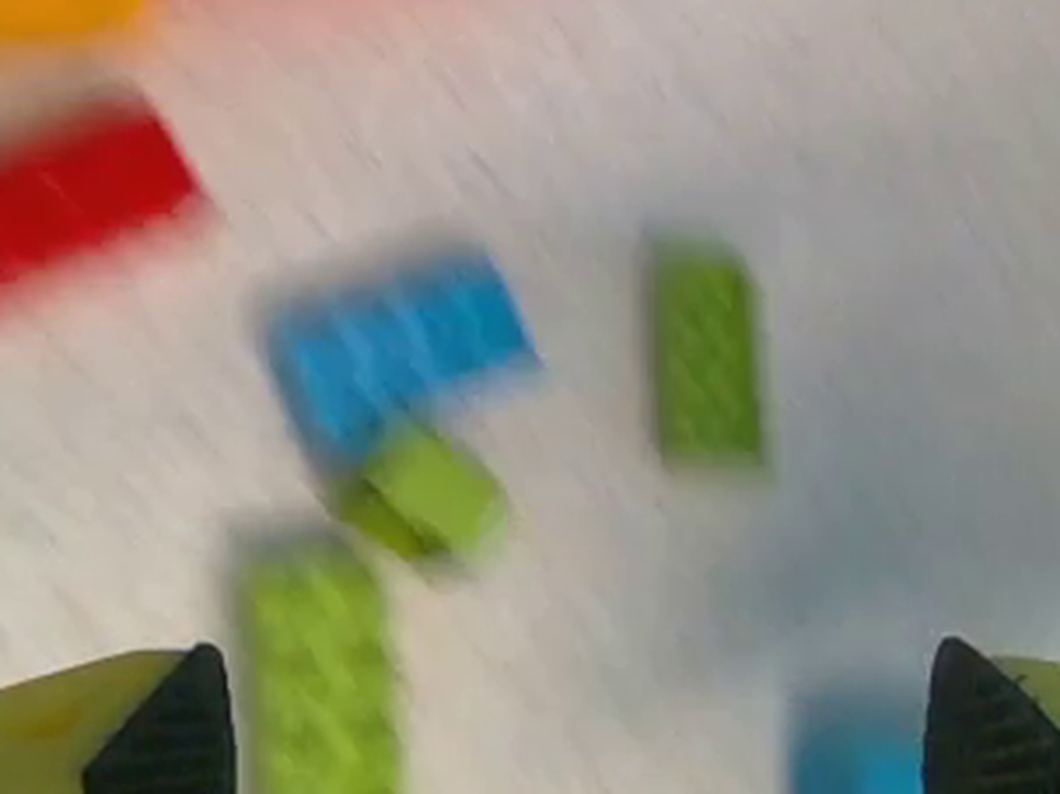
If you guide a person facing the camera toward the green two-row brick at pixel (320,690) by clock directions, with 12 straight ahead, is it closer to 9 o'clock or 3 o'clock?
3 o'clock

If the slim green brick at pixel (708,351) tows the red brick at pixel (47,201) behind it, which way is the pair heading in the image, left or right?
right

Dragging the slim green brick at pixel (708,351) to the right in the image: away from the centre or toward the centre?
away from the centre

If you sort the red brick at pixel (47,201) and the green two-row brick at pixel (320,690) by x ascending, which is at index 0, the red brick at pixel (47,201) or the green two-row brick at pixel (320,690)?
the red brick

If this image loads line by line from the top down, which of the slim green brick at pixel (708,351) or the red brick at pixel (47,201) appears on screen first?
the red brick

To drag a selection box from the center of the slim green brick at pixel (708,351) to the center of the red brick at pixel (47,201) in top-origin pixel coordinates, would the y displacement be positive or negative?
negative

